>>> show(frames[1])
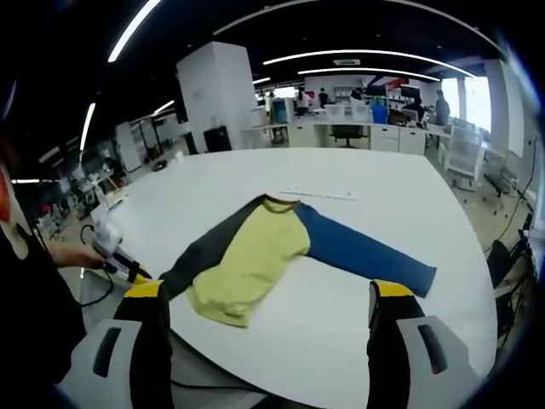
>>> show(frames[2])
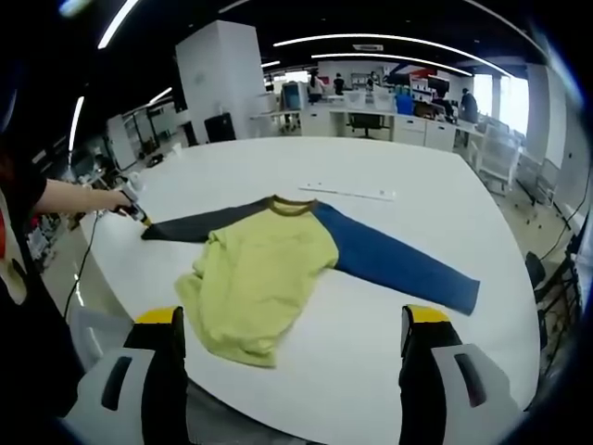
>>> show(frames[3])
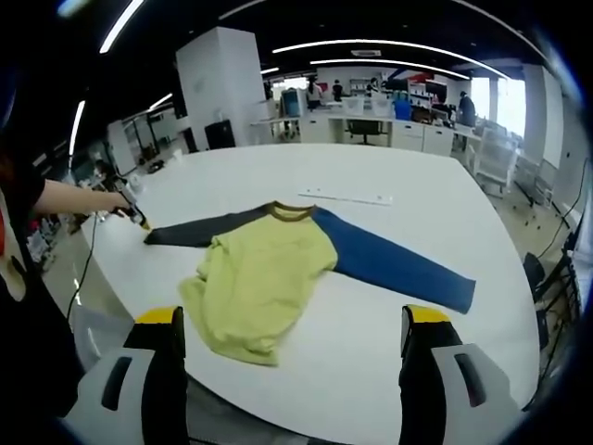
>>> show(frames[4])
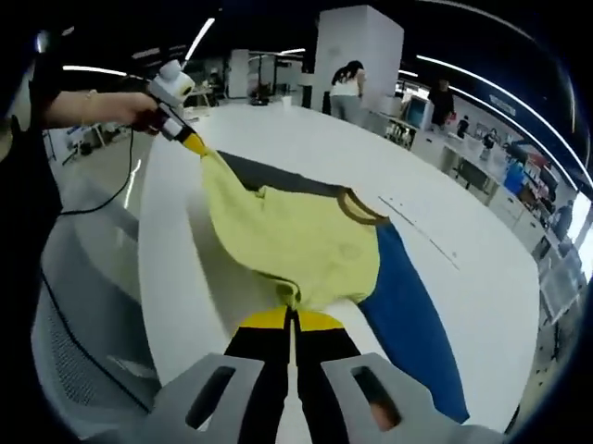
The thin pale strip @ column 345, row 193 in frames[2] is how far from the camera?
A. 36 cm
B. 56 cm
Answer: B.
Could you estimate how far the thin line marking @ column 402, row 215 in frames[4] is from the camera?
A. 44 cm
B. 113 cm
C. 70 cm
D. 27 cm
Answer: A.
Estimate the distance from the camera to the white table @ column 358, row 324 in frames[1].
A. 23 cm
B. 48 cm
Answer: A.
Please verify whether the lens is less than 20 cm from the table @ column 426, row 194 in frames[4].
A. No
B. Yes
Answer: A.
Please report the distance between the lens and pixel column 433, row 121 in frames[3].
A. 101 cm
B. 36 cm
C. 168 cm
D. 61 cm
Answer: C.
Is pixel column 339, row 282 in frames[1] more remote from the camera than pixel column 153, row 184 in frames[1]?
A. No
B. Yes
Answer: A.
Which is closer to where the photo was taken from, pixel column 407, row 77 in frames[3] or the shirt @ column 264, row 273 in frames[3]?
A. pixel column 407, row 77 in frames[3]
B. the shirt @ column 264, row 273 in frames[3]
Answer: B.
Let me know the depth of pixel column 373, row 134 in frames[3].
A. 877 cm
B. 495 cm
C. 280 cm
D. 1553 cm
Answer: C.
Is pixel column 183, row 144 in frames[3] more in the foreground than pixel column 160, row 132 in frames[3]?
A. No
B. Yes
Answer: B.
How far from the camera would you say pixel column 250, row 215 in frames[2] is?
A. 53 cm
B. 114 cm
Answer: A.
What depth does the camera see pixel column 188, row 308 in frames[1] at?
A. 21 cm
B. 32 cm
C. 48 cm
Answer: B.
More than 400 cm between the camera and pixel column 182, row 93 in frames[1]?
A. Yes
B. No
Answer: B.
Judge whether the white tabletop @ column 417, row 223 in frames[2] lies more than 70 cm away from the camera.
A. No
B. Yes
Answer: A.
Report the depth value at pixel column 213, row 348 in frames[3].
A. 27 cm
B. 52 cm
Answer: A.
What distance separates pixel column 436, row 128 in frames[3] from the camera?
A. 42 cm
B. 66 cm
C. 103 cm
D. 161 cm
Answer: D.
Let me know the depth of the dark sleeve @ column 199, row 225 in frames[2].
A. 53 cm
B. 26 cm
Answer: A.
